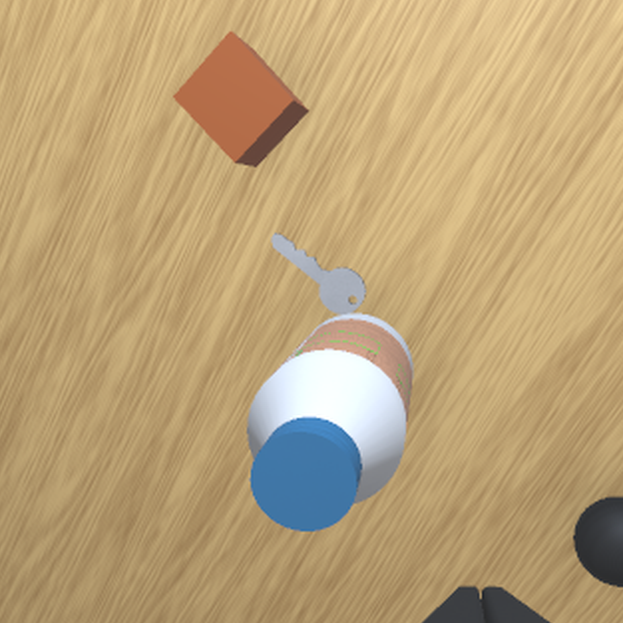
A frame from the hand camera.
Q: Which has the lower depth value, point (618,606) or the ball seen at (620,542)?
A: the ball seen at (620,542)
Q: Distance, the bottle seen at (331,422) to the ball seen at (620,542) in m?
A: roughly 0.154m
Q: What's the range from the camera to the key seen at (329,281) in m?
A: roughly 0.296m
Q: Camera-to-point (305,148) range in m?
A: roughly 0.293m
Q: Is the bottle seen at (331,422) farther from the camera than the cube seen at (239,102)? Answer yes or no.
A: no
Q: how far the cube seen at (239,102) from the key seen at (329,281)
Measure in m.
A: roughly 0.080m
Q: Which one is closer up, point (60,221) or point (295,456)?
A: point (295,456)
